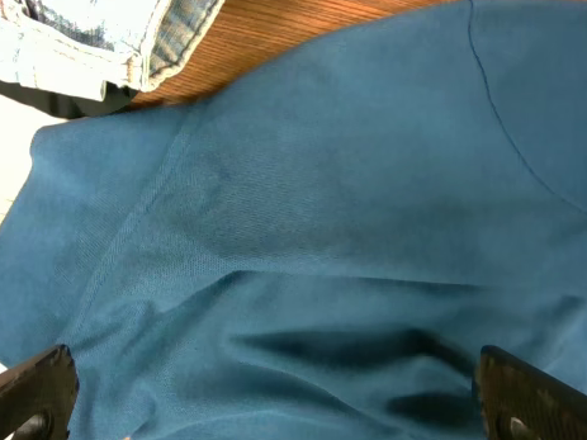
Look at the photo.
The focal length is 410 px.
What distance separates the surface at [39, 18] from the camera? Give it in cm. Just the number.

12.7

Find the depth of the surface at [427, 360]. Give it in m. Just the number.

0.272

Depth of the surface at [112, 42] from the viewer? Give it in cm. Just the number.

12.8

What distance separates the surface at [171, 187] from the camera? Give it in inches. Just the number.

9.1

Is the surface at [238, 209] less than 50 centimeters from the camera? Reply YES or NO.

YES

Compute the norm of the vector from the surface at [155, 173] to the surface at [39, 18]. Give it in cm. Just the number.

10.9

